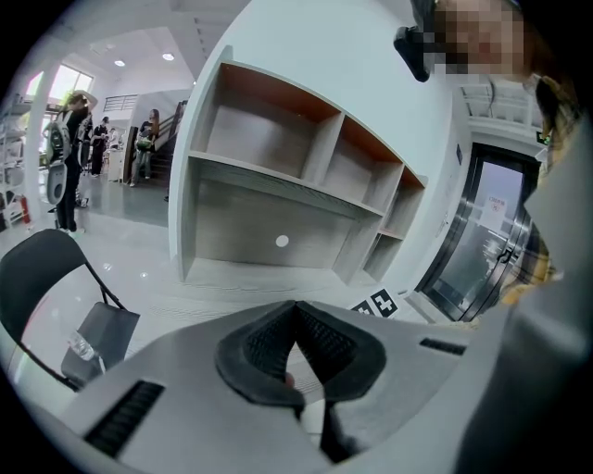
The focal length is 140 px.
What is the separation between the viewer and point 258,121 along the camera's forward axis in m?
0.336

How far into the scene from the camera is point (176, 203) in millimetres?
344

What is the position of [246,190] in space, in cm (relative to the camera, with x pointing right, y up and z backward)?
(-15.0, 13.9, -41.1)

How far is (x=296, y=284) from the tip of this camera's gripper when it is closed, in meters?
0.411

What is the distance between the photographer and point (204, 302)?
30.3 cm

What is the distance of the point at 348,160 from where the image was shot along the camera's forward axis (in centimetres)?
47.9

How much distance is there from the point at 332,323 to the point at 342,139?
56.0cm

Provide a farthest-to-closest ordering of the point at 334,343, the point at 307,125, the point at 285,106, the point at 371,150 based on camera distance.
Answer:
1. the point at 371,150
2. the point at 307,125
3. the point at 285,106
4. the point at 334,343

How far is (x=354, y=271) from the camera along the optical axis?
56.3 centimetres

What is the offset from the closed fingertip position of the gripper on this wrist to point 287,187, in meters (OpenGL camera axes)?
(-0.032, 0.205, -0.322)

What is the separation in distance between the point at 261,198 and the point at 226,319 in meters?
0.412

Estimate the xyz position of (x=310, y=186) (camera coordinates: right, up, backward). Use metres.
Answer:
(0.039, 0.121, -0.337)

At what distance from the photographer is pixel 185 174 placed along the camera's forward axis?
233 millimetres

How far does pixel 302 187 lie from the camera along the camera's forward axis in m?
0.445

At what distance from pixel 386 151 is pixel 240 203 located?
20.68 inches

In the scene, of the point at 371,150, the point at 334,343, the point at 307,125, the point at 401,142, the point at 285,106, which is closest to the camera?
the point at 334,343

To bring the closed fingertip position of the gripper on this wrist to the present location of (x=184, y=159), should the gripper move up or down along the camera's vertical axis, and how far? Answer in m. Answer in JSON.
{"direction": "up", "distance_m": 0.206}

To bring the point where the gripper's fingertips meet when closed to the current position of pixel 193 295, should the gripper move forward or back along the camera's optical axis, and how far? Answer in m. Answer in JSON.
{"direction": "forward", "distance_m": 0.194}

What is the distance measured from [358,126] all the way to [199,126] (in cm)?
40.0

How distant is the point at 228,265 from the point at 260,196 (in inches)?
10.63

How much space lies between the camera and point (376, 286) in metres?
0.656

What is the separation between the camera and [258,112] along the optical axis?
0.323 metres

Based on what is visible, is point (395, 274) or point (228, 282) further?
point (395, 274)

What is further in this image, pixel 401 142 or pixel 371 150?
pixel 401 142

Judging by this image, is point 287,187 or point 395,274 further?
point 395,274

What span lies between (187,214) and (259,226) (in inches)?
9.20

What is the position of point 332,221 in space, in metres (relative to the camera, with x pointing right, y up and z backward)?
(0.155, 0.055, -0.571)
